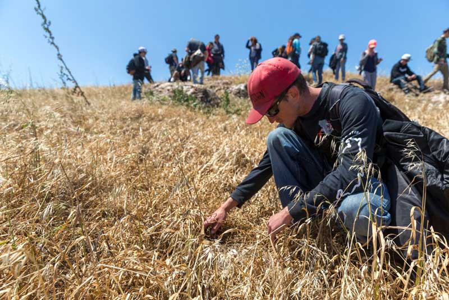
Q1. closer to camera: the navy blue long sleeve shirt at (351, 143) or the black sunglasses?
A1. The navy blue long sleeve shirt

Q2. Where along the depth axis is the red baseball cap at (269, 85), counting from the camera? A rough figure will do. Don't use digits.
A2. One hundred sixteen centimetres

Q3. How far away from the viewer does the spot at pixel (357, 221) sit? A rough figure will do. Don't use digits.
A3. One hundred five centimetres

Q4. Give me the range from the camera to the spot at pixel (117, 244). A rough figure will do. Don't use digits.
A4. One hundred seventeen centimetres

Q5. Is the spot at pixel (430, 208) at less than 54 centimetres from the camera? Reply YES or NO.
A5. NO

